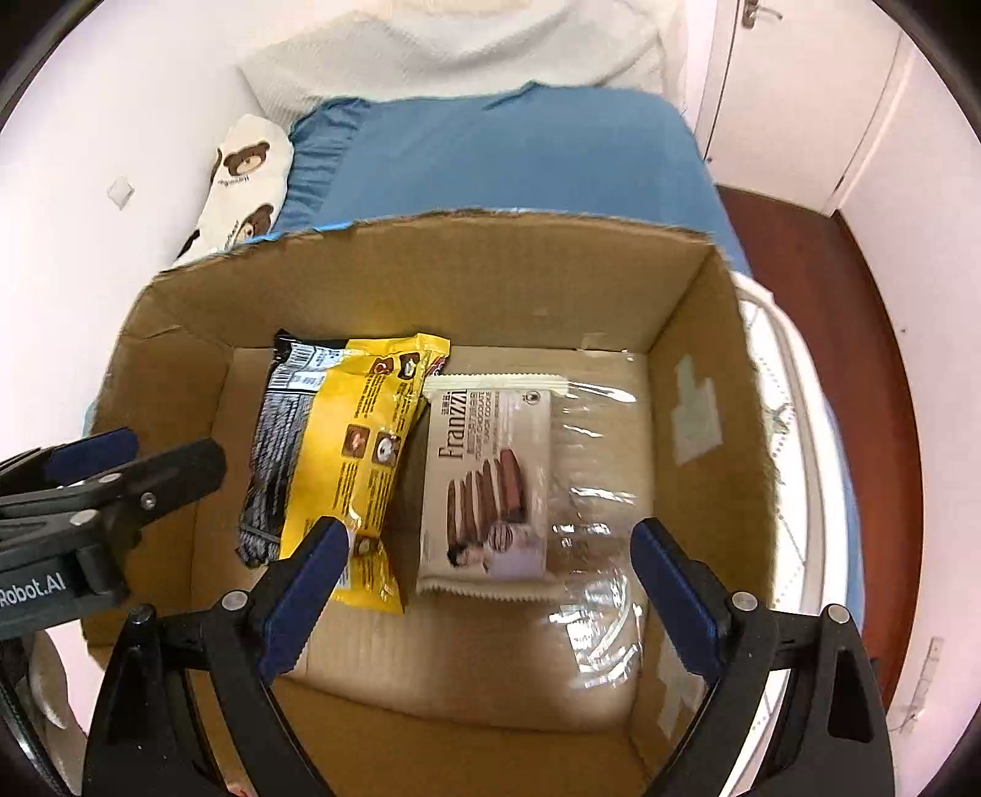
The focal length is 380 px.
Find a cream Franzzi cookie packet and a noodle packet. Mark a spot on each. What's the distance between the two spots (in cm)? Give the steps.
Cream Franzzi cookie packet: pixel (488, 452), depth ≈ 18.1 cm
Noodle packet: pixel (338, 413), depth ≈ 19.2 cm
Offset in the image plane ≈ 8.2 cm
Depth offset = 19.2 − 18.1 = 1.1 cm
Total distance = √(offset in the image plane² + depth offset²) = √(8.2² + 1.1²) = 8.3 cm
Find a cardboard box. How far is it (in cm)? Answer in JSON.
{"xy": [447, 698], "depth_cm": 16.8}
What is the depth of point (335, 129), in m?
0.910
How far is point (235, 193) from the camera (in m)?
0.777
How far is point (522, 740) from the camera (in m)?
0.148
